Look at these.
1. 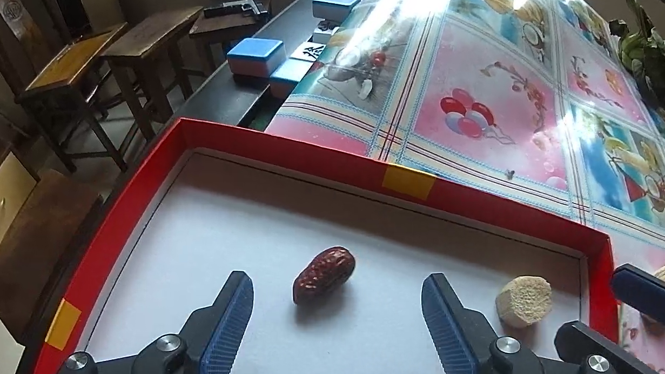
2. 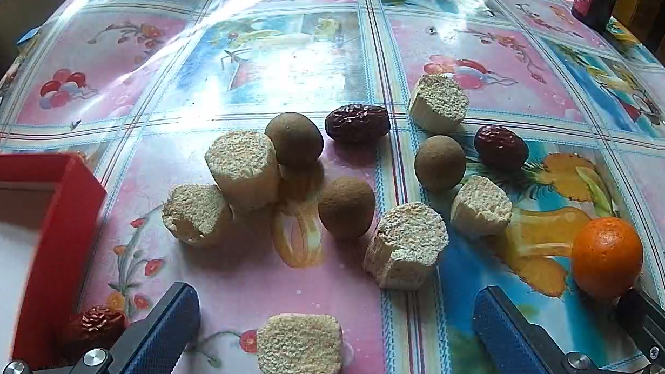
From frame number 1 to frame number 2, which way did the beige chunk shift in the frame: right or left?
left
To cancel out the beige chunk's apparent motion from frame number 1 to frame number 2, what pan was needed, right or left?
left
